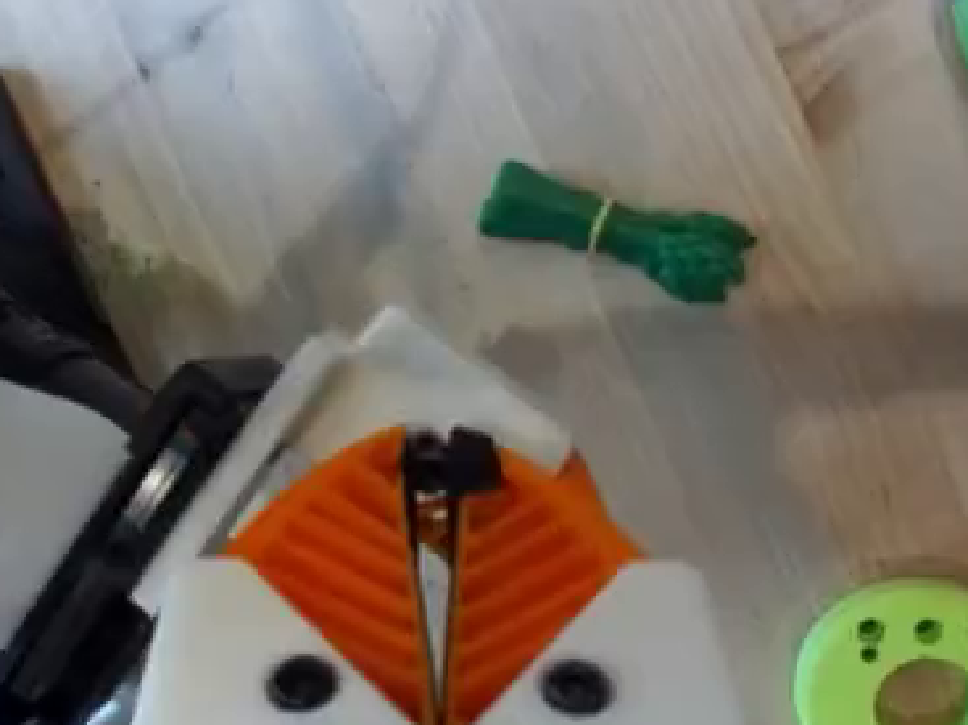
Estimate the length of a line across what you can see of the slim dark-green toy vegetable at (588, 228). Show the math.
Real span ≈ 10.0 cm
Edges: (484, 201), (744, 268)
Apparent span = √((744 − 484)² + (268 − 201)²) = 268 px
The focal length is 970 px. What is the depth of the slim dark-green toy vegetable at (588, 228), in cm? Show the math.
Distance from the camera = focal length × real span / apparent span = 970 × 10.0 / 268 = 36.2 cm
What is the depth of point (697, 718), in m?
0.127
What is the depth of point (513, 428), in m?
0.208
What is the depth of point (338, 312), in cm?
40.9
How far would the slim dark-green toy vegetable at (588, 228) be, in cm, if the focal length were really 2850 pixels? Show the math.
Distance from the camera = focal length × real span / apparent span = 2850 × 10.0 / 268 = 106.3 cm
